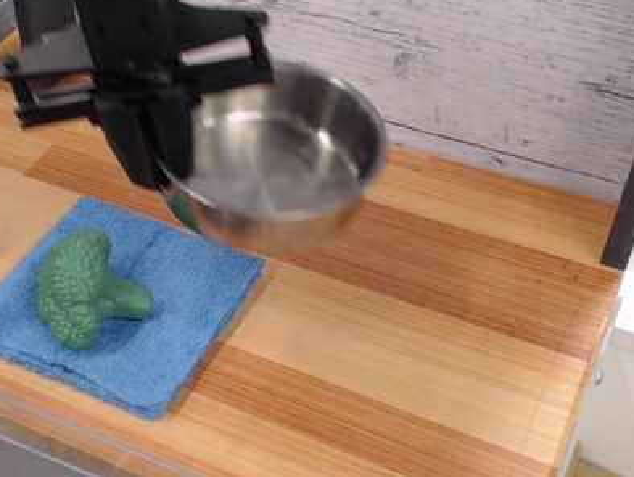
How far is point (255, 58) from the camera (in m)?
0.373
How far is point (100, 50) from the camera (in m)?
0.352
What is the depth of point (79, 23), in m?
0.374
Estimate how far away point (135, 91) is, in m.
0.375
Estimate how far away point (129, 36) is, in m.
0.348
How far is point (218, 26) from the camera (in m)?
0.359
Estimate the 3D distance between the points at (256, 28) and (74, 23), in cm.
7.1
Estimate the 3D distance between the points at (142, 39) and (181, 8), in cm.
2.9
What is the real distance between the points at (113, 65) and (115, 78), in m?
0.022
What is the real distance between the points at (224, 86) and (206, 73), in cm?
1.0
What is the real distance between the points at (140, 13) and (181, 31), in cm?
2.3
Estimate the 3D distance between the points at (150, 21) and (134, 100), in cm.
4.1
